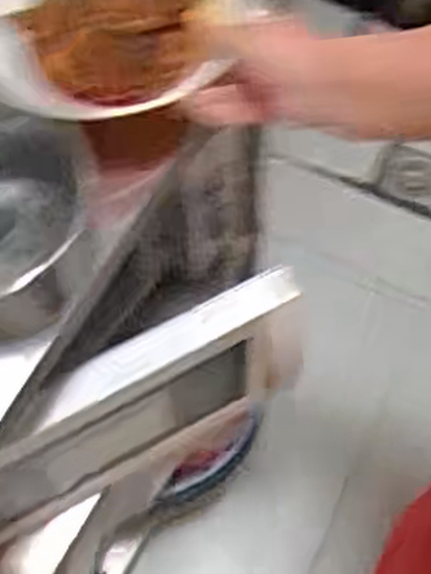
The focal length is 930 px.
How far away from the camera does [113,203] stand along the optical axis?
0.654 meters

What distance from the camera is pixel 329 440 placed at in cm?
136.4

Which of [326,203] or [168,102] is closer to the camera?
[168,102]

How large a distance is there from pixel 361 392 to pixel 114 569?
41.5cm

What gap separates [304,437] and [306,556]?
171mm

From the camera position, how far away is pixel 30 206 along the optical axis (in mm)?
644

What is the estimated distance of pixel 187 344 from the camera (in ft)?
2.329

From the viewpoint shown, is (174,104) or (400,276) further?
(400,276)

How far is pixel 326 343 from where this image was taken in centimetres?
134.8

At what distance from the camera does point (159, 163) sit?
25.35 inches

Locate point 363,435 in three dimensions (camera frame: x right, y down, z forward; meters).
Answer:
(0.215, 0.215, 1.364)

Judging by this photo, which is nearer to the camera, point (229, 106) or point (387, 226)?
point (229, 106)

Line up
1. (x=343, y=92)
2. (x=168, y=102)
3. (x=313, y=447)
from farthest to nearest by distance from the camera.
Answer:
(x=313, y=447) → (x=168, y=102) → (x=343, y=92)

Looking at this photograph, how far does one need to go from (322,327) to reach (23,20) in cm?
81.4

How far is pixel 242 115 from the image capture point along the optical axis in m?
0.599

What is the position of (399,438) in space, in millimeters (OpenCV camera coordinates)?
(269, 221, 1364)

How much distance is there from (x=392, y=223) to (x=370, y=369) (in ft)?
0.819

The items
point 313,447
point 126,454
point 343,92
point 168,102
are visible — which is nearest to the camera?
point 343,92

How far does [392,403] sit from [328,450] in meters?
0.116

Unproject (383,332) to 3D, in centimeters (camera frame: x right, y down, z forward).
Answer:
(25.1, 6.8, 138.2)

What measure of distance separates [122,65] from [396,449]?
0.892 m

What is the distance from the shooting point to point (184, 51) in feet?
2.093

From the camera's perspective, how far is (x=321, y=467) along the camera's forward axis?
4.498 ft
